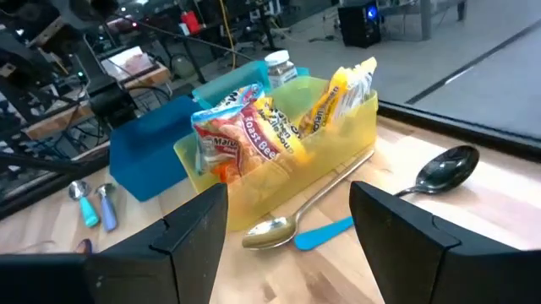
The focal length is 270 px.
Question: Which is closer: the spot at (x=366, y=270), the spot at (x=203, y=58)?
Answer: The spot at (x=366, y=270), I think.

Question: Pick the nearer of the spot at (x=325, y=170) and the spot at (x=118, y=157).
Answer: The nearer one is the spot at (x=325, y=170).

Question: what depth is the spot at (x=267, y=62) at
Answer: Estimated at 50.9 cm.

